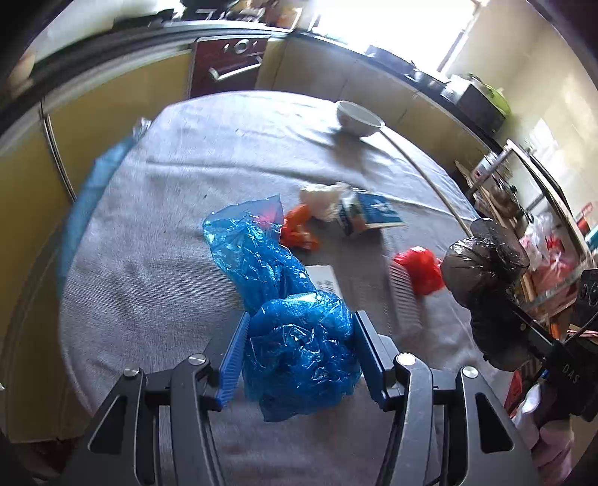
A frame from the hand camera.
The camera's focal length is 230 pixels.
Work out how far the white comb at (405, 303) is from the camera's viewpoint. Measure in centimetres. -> About 25.7 centimetres from the camera.
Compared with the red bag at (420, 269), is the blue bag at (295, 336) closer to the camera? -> yes
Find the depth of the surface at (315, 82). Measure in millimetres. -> It's roughly 1111 millimetres from the lens.
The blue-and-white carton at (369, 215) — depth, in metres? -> The blue-and-white carton at (369, 215) sits about 0.256 metres away.
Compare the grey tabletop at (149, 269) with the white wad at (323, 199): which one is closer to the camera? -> The grey tabletop is nearer.
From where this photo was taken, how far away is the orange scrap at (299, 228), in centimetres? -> That's 23.8 centimetres.
